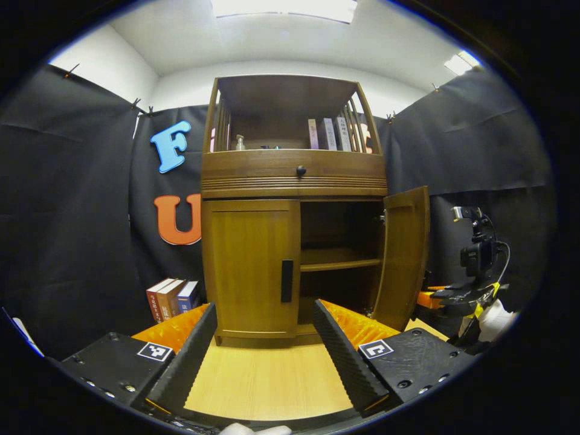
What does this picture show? It shows a gripper's view of a brown wooden cabinet with one door open, surrounded by black curtains, books and large colourful letters.
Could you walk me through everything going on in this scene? A brown wooden cabinet stands in front of black curtains, with its right door open and its left door closed. A few books sit on its open top shelf, more books stand on the left, and a blue letter F and an orange letter U hang on the curtain. Two black and orange gripper fingers reach in from the bottom of the view.
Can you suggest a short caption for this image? Gripper facing a half-open wooden cabinet
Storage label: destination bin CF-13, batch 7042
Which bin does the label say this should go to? The label says it should go to bin CF-13.
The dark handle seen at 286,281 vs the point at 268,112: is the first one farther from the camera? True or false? false
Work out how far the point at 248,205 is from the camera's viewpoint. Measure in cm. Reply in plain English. I'd say 49.4 cm.
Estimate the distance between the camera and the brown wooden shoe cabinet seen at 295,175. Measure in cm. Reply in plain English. Its depth is about 51.1 cm.
